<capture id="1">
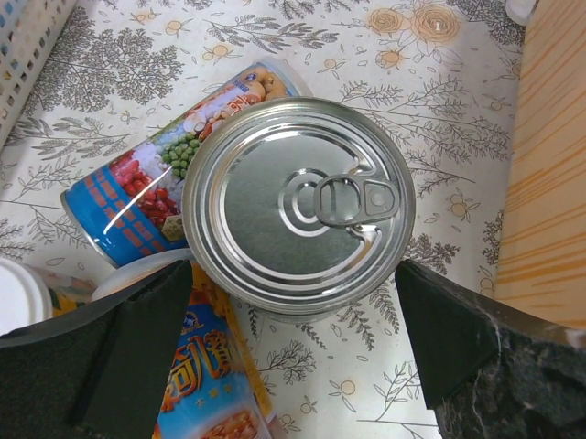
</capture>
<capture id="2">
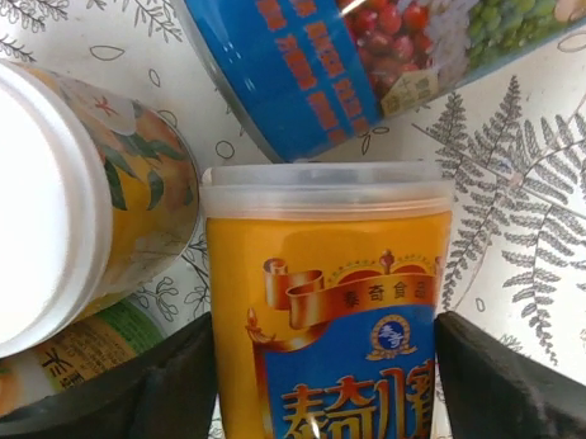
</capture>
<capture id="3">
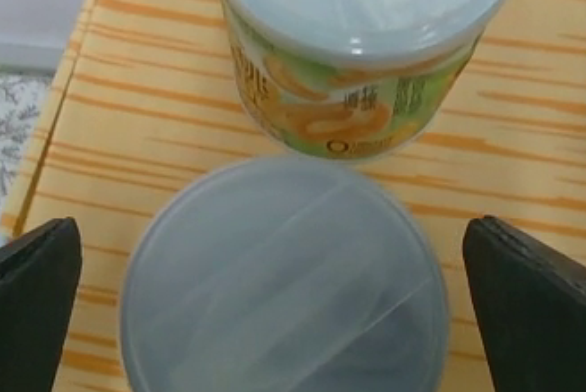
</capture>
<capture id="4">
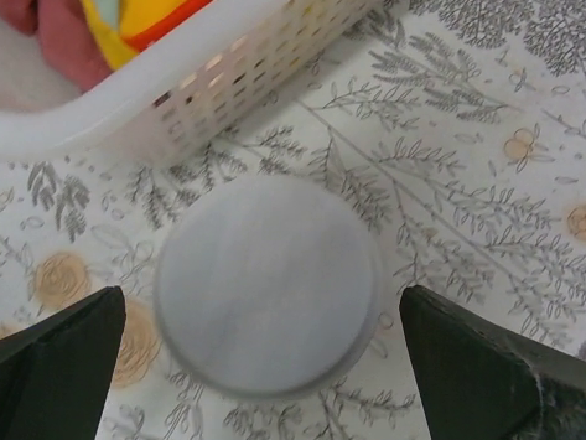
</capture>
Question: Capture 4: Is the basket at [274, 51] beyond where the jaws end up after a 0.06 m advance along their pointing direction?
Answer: Yes

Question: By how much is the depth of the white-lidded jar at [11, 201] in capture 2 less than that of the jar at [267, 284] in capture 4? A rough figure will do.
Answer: 0.04 m

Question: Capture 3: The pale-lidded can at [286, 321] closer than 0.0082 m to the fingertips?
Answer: No

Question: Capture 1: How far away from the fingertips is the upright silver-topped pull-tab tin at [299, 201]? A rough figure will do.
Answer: 0.03 m

